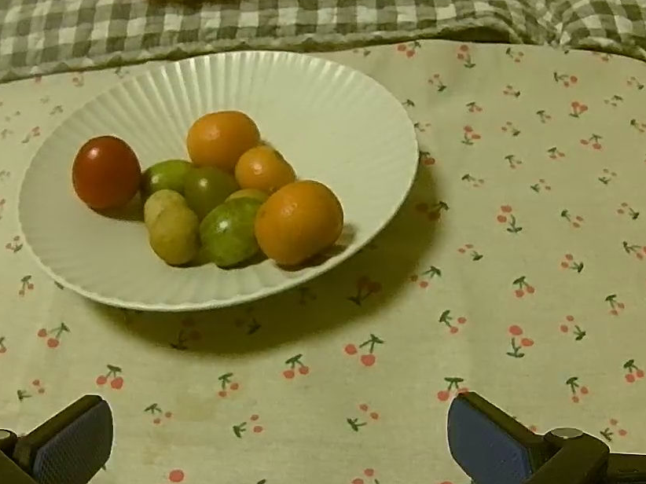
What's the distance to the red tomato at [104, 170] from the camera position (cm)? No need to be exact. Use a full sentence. Looking through the camera, the red tomato at [104, 170] is about 29 cm away.
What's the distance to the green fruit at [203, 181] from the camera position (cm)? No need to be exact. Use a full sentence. Looking through the camera, the green fruit at [203, 181] is about 30 cm away.
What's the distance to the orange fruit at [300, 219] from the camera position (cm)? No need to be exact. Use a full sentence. Looking through the camera, the orange fruit at [300, 219] is about 23 cm away.
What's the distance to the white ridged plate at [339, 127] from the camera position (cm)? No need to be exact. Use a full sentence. Looking through the camera, the white ridged plate at [339, 127] is about 33 cm away.
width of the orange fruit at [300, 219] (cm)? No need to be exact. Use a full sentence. In reality, the orange fruit at [300, 219] is 4 cm wide.
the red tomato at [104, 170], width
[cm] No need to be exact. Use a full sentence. The red tomato at [104, 170] is roughly 4 cm across.
